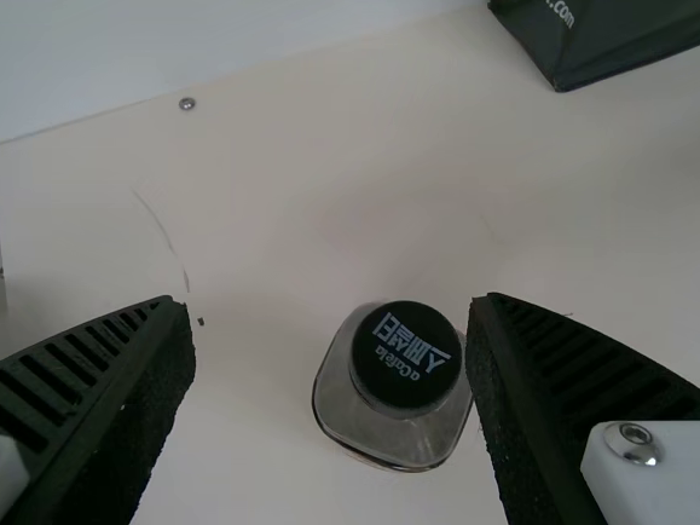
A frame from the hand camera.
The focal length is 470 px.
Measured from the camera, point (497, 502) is 286 mm away.
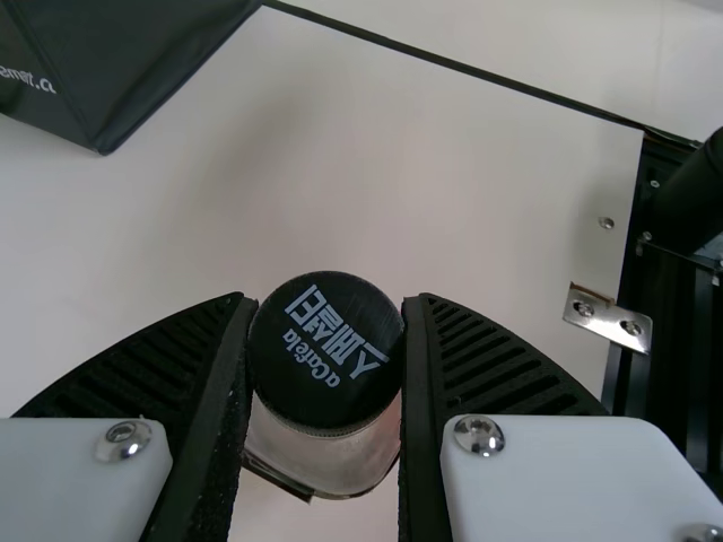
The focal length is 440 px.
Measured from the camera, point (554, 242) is 388 mm away.
